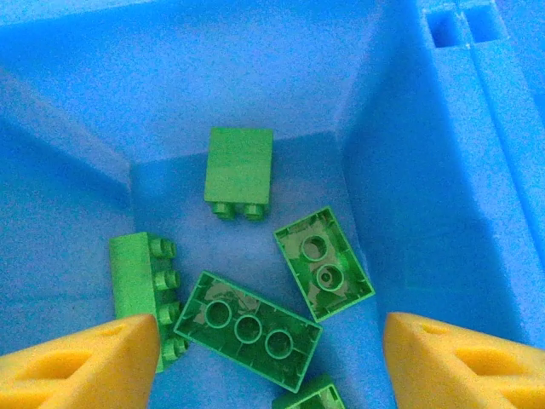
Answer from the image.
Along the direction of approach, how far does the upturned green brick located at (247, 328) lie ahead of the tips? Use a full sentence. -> Ignoring sideways offset, the upturned green brick located at (247, 328) is ahead of the fingertips along the approach axis by 5.1 centimetres.
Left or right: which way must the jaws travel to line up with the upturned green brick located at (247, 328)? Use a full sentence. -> Relative to my fingers, the upturned green brick located at (247, 328) is on my left.
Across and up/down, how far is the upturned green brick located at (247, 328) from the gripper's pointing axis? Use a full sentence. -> The in-plane displacement from the gripper axis to the upturned green brick located at (247, 328) amounts to 1.1 centimetres to the left and 5.2 centimetres down.
